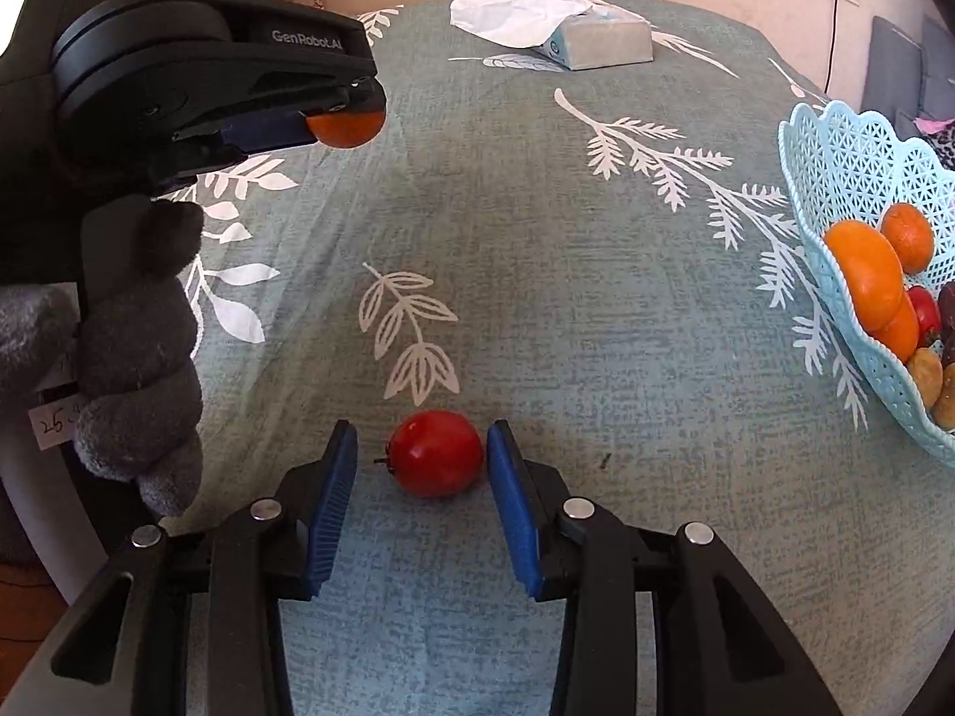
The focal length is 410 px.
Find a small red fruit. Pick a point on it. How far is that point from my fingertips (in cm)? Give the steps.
Where the fingertips would meet: pixel (420, 444), depth ≈ 12.9 cm
Small red fruit: pixel (435, 451), depth ≈ 11.0 cm
Forward = object depth - fingertip depth = 11.0 - 12.9 = -1.9 cm
Right of the fingertips ≈ 0.4 cm
Down from the fingertips ≈ -0.3 cm
Straight-line distance = √(forward² + right² + down²) = √((-1.9)² + 0.4² + (-0.3)²) = 2.0 cm
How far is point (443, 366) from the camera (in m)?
0.147
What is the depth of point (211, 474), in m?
0.139
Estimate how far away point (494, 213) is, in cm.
18.7
